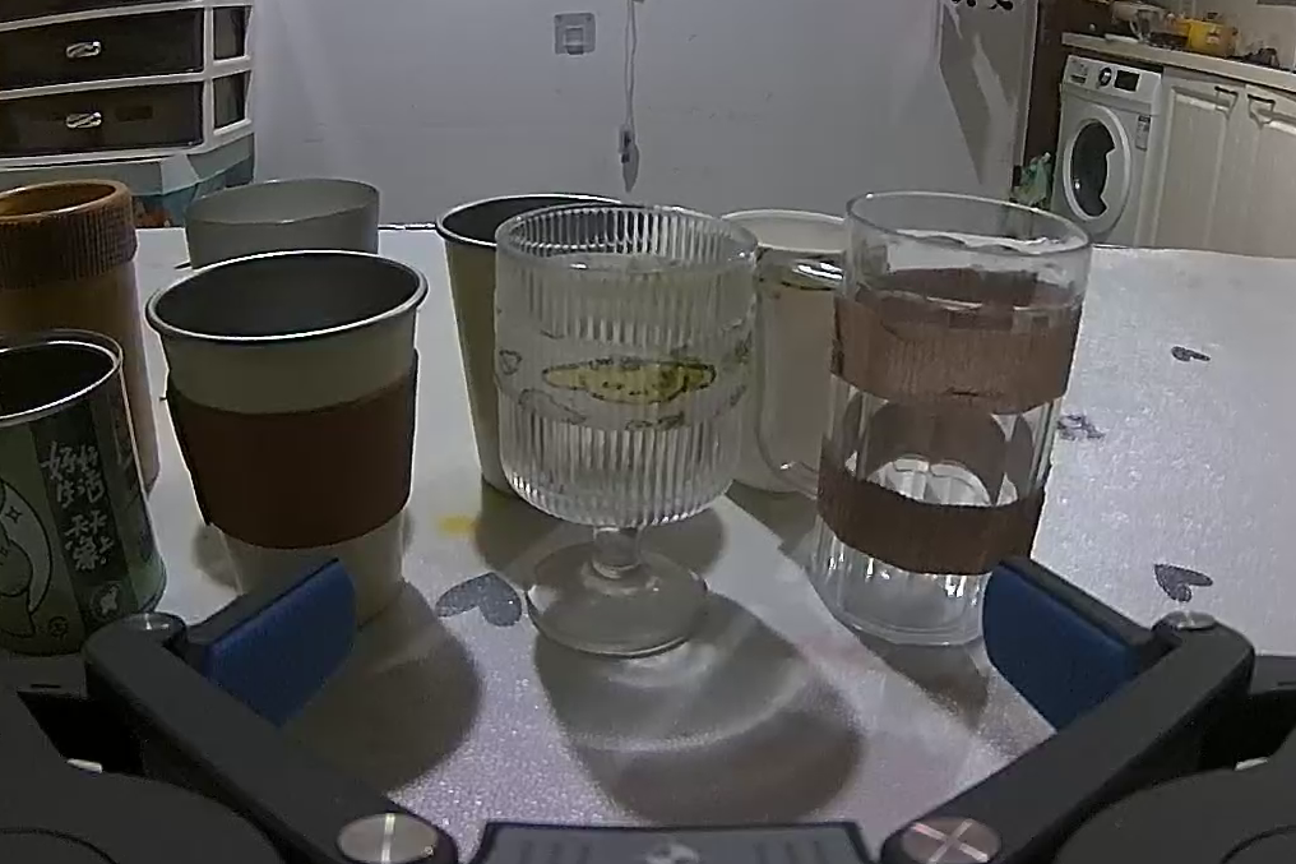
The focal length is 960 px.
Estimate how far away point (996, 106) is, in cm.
129.6
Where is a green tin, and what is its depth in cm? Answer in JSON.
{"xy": [35, 497], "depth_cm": 22.3}
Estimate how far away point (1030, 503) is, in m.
0.266
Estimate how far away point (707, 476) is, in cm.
25.2
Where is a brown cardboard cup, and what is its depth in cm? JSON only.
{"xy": [54, 280], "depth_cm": 28.1}
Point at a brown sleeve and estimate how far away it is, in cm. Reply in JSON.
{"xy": [296, 420], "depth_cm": 23.4}
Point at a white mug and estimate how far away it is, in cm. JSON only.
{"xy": [800, 356], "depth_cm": 33.4}
